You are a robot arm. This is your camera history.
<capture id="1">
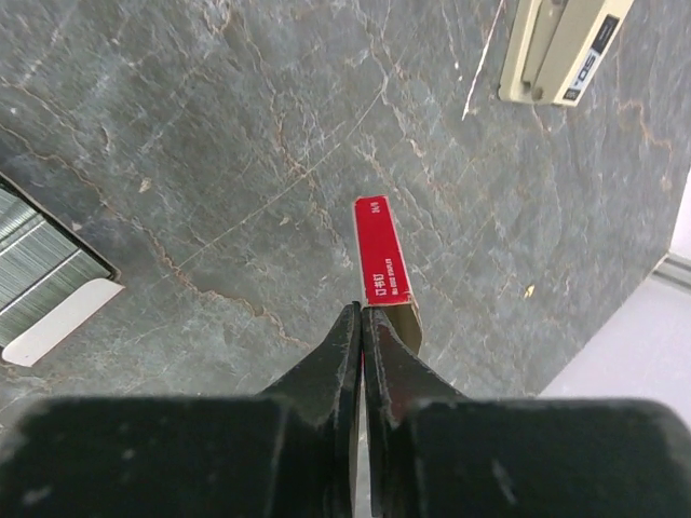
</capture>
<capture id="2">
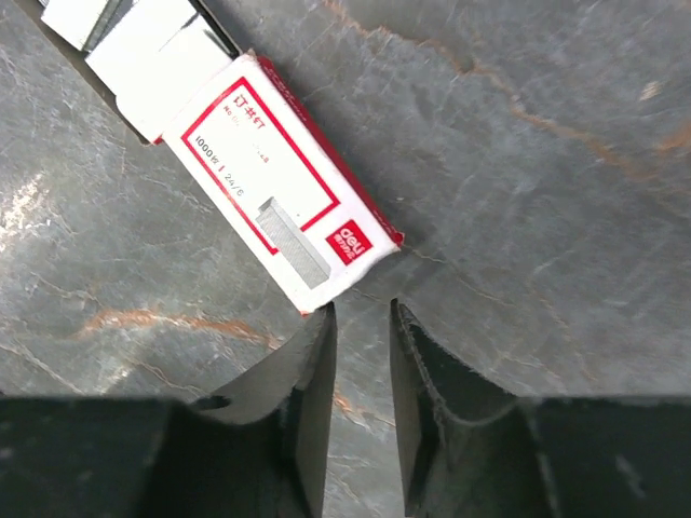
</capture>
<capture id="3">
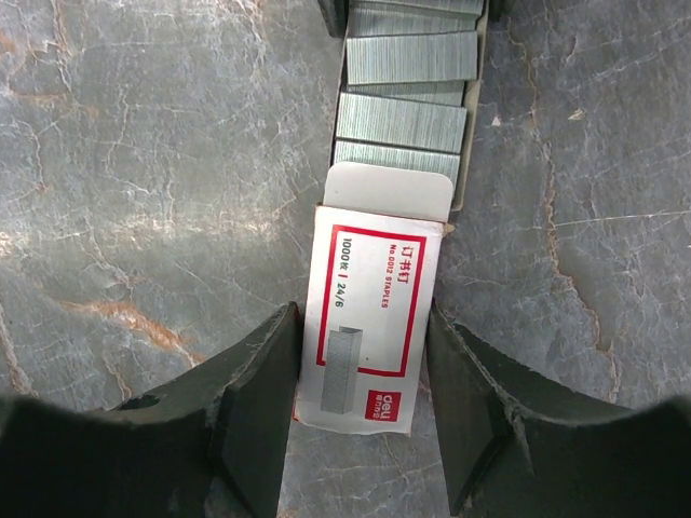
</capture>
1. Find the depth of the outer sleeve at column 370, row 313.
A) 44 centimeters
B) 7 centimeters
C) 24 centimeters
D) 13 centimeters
D)
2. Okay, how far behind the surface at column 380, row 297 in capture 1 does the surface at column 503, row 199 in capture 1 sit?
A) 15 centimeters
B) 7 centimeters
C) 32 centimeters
A)
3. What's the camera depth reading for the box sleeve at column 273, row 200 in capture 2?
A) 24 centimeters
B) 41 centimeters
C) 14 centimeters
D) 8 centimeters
C)
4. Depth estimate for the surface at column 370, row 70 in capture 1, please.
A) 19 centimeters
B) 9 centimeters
A)
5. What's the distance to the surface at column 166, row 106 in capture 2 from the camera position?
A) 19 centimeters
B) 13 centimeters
B)
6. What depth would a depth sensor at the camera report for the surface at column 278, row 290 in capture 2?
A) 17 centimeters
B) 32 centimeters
A)
